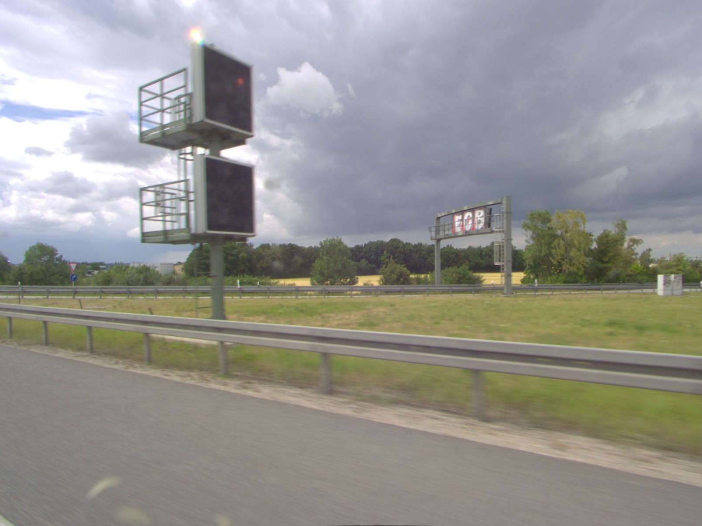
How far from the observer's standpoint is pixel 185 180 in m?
11.5

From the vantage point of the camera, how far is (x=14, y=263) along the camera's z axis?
5645 cm

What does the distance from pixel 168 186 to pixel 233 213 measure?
1735 millimetres

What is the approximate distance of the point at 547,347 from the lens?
922cm

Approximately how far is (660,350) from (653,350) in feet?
1.41

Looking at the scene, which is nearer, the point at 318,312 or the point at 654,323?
the point at 654,323

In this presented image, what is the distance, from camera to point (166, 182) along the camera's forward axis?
32.1 feet

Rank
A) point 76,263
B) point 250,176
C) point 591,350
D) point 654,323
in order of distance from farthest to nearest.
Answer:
point 76,263 > point 654,323 > point 250,176 > point 591,350

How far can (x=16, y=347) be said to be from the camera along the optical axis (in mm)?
9265

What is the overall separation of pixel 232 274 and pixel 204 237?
3696 cm

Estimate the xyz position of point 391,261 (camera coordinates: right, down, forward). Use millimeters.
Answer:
(4259, -97, 44826)

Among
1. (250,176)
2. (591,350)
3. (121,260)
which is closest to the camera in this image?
(591,350)

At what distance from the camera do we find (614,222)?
6747 cm

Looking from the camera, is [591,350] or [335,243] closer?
[591,350]

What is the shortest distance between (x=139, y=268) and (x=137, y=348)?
40722mm

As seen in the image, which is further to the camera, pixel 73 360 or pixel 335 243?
pixel 335 243

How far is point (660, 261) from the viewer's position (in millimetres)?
76256

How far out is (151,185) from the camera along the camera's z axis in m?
10.2

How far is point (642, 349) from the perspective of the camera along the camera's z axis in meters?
8.99

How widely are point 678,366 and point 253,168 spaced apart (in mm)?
9479

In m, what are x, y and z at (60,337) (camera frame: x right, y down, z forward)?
(-6.75, 1.67, 10.47)

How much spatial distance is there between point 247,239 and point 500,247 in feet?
85.4

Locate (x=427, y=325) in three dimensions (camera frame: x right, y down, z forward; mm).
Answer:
(2402, 1909, 13372)
